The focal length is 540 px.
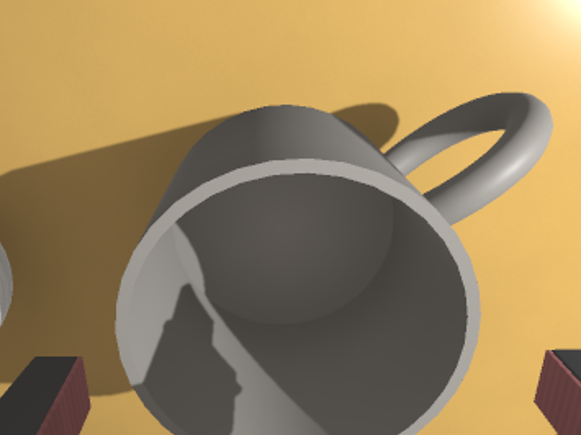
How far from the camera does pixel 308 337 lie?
0.200 metres

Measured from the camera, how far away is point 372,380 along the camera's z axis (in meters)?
0.163

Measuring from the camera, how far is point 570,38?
0.187m

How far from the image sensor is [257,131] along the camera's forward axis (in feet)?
0.483

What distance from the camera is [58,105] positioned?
0.601 feet

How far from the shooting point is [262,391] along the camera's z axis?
169mm

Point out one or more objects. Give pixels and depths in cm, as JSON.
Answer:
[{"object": "mug", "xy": [313, 283], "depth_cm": 20.6}]

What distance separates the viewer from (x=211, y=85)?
185mm

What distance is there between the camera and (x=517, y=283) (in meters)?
0.216
